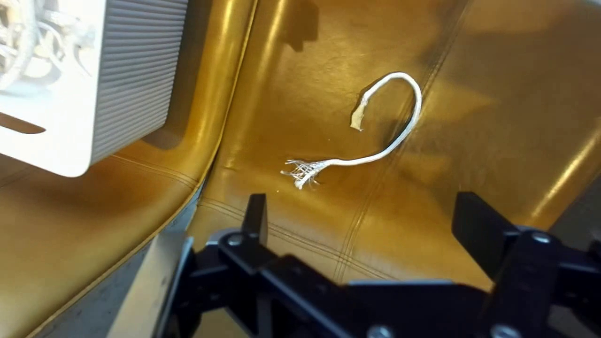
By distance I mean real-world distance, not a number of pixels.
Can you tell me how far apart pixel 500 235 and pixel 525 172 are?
354 millimetres

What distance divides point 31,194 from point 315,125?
0.33m

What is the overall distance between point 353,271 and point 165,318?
0.43m

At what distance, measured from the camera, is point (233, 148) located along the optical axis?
46.3 centimetres

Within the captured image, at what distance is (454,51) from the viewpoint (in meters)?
0.39

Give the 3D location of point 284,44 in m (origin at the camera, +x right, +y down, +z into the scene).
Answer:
(-0.019, -0.151, 0.414)

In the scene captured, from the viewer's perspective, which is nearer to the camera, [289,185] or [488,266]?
[488,266]

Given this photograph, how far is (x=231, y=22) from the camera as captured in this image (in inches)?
15.99

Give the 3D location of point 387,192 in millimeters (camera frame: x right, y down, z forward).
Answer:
(115, 30, 451)

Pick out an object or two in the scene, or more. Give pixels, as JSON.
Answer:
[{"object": "short white rope", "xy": [416, 113]}]

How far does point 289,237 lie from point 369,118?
7.69 inches

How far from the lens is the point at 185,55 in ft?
1.41

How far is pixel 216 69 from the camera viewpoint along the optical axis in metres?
0.43

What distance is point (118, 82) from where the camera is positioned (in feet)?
1.08

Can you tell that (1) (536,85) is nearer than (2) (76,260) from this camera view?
No

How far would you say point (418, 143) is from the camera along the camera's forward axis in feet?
1.40

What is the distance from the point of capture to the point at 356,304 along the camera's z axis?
80mm

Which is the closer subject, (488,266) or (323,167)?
(488,266)
